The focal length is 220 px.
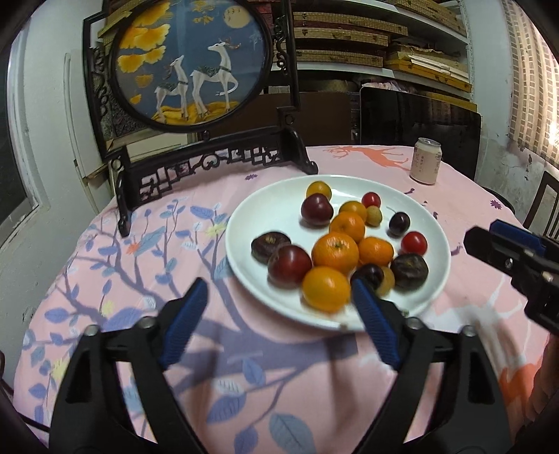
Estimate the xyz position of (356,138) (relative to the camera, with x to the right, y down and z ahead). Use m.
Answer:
(0.426, -0.458, 1.071)

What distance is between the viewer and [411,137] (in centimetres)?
96.4

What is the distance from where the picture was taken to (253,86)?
353 millimetres

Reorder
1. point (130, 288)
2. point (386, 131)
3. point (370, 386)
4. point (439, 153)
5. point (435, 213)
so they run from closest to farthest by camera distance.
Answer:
point (370, 386), point (130, 288), point (435, 213), point (439, 153), point (386, 131)

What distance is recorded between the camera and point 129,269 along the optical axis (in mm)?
230

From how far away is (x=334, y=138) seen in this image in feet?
3.532

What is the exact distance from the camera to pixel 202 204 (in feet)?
1.126

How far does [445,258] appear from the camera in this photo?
0.562 ft

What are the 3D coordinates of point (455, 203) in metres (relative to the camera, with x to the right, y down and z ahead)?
(0.334, -0.034, 0.305)

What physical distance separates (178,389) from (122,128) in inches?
60.05

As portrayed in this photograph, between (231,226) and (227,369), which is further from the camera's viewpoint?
(231,226)

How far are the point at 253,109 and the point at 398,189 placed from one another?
0.901 meters

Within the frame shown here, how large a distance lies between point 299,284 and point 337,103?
1.079m

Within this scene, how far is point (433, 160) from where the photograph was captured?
34.1 centimetres

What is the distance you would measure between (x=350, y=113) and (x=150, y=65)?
1.021 metres

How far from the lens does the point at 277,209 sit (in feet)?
0.964

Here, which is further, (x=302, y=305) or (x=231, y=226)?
(x=231, y=226)
